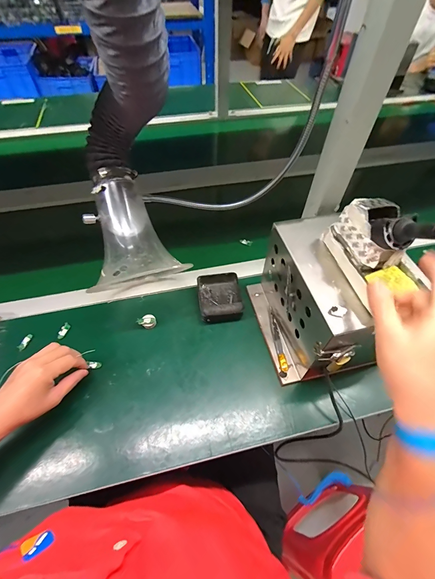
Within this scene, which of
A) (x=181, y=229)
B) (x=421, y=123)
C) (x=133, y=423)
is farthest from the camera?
(x=421, y=123)

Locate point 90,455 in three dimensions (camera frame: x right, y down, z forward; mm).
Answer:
(-174, 228, 372)

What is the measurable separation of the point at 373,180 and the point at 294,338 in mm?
1325

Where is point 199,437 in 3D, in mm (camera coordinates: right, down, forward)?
(-25, 213, 390)

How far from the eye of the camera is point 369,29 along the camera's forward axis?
0.309 m

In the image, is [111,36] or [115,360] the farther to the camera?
[115,360]

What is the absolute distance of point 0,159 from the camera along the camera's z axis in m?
0.837

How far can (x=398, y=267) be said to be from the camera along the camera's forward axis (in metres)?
0.349

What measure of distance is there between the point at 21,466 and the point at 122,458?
130 millimetres

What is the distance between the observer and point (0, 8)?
146.3 centimetres

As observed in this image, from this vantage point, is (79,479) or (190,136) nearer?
(79,479)

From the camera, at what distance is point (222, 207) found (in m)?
0.539

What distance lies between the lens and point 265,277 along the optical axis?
1.756ft

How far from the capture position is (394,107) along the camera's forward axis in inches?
44.58

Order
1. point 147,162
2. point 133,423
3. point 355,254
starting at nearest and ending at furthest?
point 355,254 → point 133,423 → point 147,162

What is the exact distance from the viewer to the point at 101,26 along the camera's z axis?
23.6 centimetres

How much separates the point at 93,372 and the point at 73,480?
0.476 ft

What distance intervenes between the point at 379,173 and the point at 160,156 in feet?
3.566

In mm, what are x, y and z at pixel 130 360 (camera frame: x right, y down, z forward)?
(-145, 119, 458)

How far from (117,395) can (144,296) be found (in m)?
0.185

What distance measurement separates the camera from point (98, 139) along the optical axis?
425 mm

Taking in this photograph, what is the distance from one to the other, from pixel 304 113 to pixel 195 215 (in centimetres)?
55.0

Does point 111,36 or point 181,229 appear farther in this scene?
point 181,229
